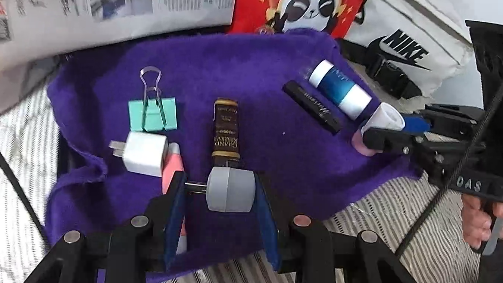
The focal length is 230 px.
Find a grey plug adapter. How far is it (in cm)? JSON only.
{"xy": [229, 190], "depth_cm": 10.7}
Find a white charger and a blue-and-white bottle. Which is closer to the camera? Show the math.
White charger: pixel (143, 153), depth ≈ 15.4 cm
Blue-and-white bottle: pixel (339, 90), depth ≈ 23.4 cm
Depths: 15.4 < 23.4
Answer: white charger
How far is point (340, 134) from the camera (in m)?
0.227
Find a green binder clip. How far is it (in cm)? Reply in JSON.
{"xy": [153, 114], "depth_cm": 19.1}
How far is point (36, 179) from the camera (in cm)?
15.1
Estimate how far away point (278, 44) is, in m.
0.272
